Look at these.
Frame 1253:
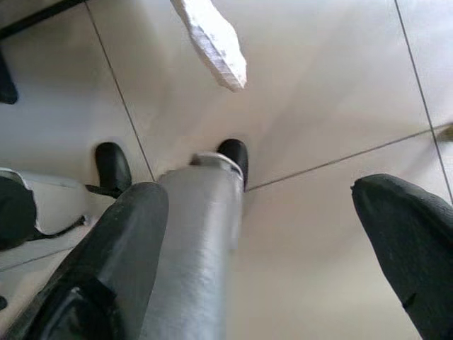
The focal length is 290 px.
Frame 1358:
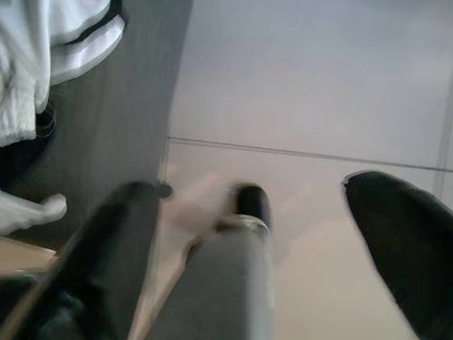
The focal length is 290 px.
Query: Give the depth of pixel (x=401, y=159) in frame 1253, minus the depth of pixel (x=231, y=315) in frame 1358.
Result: 43.9 centimeters
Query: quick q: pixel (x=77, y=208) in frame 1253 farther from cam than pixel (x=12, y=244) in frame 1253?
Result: yep
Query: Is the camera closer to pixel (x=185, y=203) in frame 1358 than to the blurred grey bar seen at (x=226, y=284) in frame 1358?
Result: nope
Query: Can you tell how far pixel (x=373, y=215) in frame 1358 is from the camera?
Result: about 8.6 centimeters
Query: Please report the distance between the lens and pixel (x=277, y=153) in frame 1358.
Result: about 61.2 centimeters
